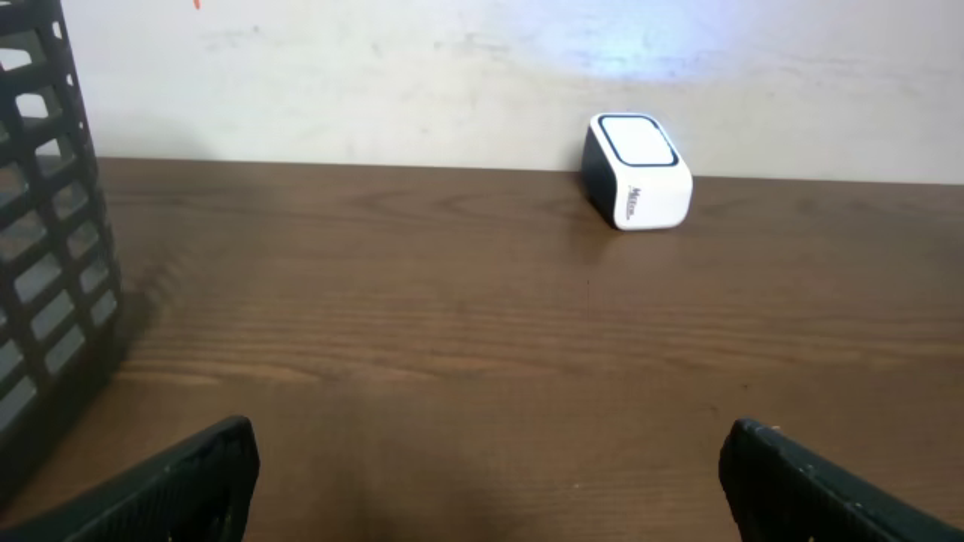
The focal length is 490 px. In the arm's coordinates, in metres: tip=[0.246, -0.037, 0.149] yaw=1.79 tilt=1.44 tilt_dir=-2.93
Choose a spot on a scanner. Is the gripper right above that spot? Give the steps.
Scanner: at (637, 170)
Going straight down, the gripper lands: below the picture
Gap right in the picture ≈ 0.160 m
Gap up in the picture ≈ 0.403 m
Picture right, in the arm's axes = (cos(yaw), sin(yaw)) = (cos(1.79), sin(1.79)) = (-0.217, 0.976)
Picture up, in the arm's axes = (-sin(yaw), cos(yaw)) = (-0.976, -0.217)
Move = gap right * picture right + gap up * picture up = 0.160 * (-0.217, 0.976) + 0.403 * (-0.976, -0.217) = (-0.428, 0.069) m
Goal = tip + move = (0.246, -0.037) + (-0.428, 0.069) = (-0.182, 0.032) m
Distance to move = sqrt((-0.428)^2 + 0.069^2) = 0.434 m
Lined up (within 0.02 m)? 0.434 >= 0.02, so no
